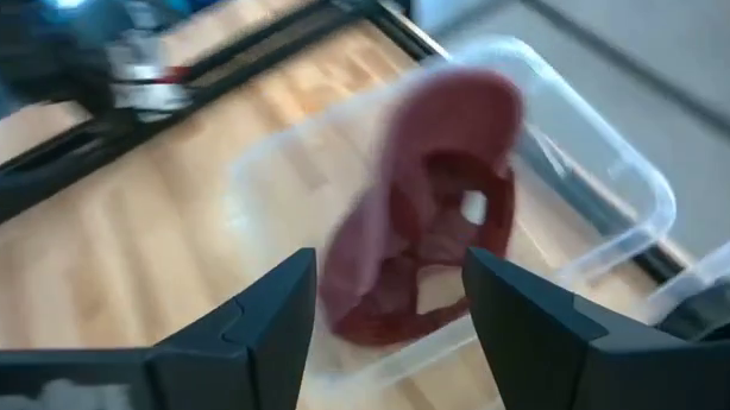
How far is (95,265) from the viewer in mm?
429

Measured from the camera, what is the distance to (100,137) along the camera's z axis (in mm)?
487

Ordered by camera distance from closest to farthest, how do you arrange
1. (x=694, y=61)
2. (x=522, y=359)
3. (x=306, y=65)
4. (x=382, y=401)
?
(x=522, y=359)
(x=382, y=401)
(x=306, y=65)
(x=694, y=61)

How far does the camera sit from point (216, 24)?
59.0 cm

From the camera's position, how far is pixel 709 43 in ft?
4.26

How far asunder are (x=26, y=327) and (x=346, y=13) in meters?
0.54

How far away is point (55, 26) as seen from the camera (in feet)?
1.21

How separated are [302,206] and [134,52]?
0.27m

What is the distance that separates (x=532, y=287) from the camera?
7.9cm

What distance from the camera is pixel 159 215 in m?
0.45

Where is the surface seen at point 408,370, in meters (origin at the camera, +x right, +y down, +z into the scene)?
(0.038, 0.146, 0.341)

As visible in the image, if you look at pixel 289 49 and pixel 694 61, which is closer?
pixel 289 49

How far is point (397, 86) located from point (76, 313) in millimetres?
448

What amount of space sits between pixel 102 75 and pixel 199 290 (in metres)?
0.25

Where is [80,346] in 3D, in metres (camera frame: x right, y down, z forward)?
(-0.292, 0.145, 0.389)

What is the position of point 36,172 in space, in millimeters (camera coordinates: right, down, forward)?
(-408, -40, 470)

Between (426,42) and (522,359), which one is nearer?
(522,359)

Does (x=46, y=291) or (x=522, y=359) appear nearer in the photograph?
(x=522, y=359)

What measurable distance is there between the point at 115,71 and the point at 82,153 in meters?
0.13

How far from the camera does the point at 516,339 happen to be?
3.07 inches

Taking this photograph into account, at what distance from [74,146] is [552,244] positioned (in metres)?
0.58

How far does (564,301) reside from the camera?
7.2cm

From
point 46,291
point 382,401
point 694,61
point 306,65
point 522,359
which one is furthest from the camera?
point 694,61
